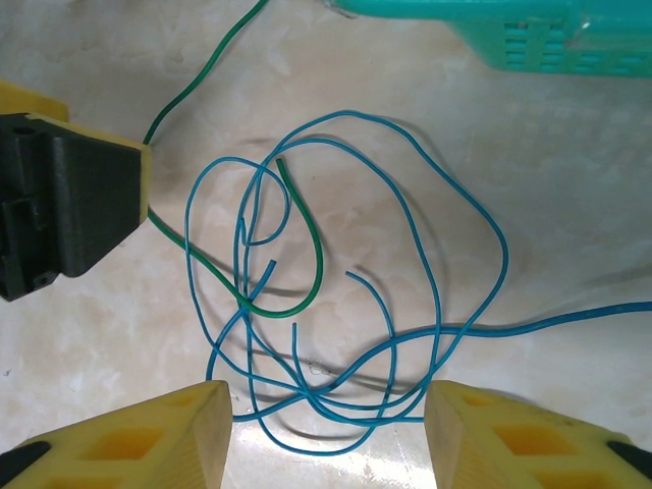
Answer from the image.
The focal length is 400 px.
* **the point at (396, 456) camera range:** 6.6 inches
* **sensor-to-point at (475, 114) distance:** 6.4 inches
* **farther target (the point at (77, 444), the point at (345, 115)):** the point at (345, 115)
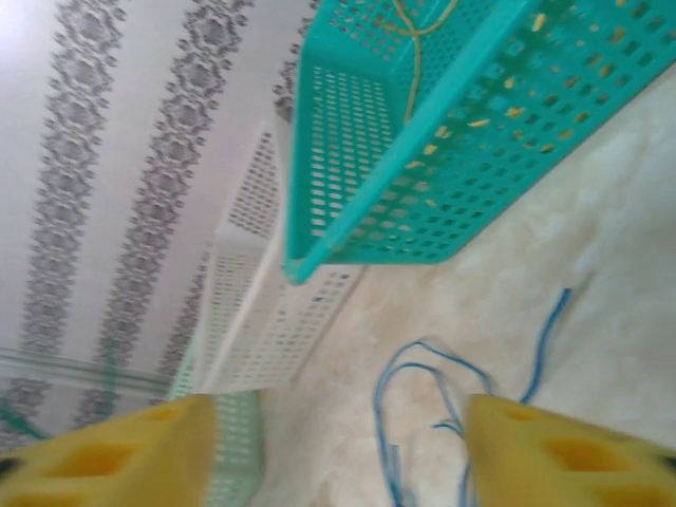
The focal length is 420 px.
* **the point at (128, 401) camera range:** 35.6 inches
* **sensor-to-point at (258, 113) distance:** 23.6 inches
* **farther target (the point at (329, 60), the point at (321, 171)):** the point at (329, 60)
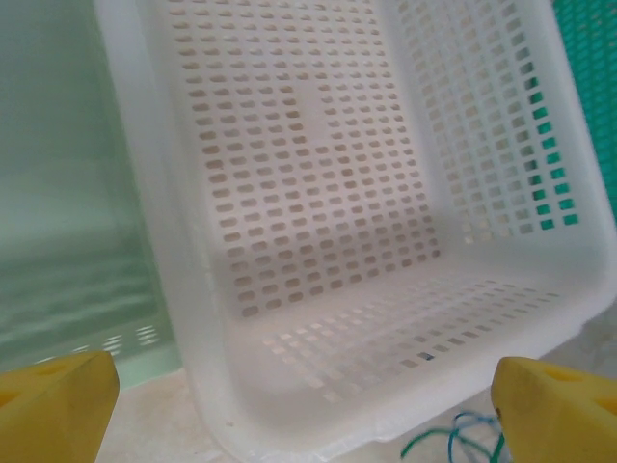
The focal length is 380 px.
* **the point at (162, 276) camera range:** 4.9 inches
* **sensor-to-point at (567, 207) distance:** 9.6 inches
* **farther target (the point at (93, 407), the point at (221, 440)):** the point at (221, 440)
